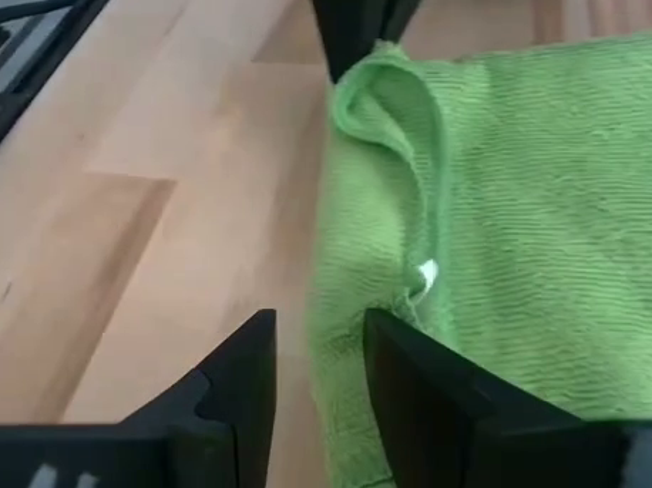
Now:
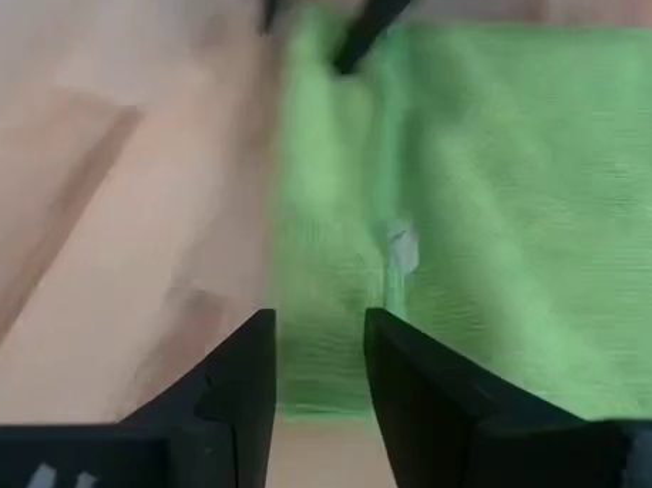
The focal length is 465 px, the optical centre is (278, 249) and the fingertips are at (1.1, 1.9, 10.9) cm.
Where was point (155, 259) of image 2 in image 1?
[200, 321]
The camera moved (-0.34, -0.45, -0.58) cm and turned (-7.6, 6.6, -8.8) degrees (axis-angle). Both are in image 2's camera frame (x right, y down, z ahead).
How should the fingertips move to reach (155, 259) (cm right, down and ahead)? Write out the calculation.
Same point in image 1: (200, 321)
Lens distortion: small
Without the rotation = (200, 321) rotated by (7.6, -6.6, 8.8) degrees = (139, 243)
Parallax in x = 139 - 155 = -16 px
Pixels from centre = 139 - 278 = -139 px
Depth = (focal length × move right - pixels from centre × move ahead) / parallax = (465 × (-0.34) - (-139) × (-0.58)) / (-16) = (-158.1 - 80.62) / (-16) = -238.72 / (-16) = 14.9 cm
Right of the camera = (x - centre x) × depth / focal length = (155 - 278) × 14.9 / 465 = -3.9 cm
Down from the camera = (y - centre y) × depth / focal length = (259 - 249) × 14.9 / 465 = 0.3 cm
Offset = (right, down, depth) - fingertips = (-3.9, 0.3, 14.9) - (1.1, 1.9, 10.9) = (-5.0, -1.6, 4.0) cm
Between the fingers? no
